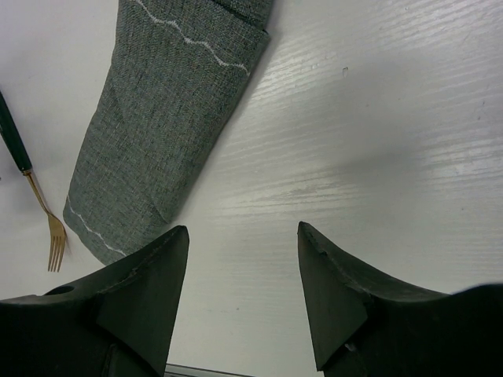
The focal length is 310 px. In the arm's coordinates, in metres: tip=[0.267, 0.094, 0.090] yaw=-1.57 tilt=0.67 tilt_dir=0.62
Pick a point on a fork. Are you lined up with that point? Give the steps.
Fork: pixel (9, 133)
Spot straight below the gripper: (286, 190)
Gap right in the image ≈ -0.273 m
Gap up in the image ≈ 0.026 m
Image right, in the arm's axes = (cos(yaw), sin(yaw)) = (cos(-1.57), sin(-1.57)) = (0.001, -1.000)
Image up, in the arm's axes = (-sin(yaw), cos(yaw)) = (1.000, 0.001)
Move = gap right · image right + gap up · image up = -0.273 · (0.001, -1.000) + 0.026 · (1.000, 0.001) = (0.026, 0.273) m
Goal = tip + move = (0.267, 0.094) + (0.026, 0.273) = (0.293, 0.367) m
Distance to move = √(0.026² + 0.273²) = 0.274 m
Lined up (within 0.02 m)? 0.274 ≥ 0.02, so no
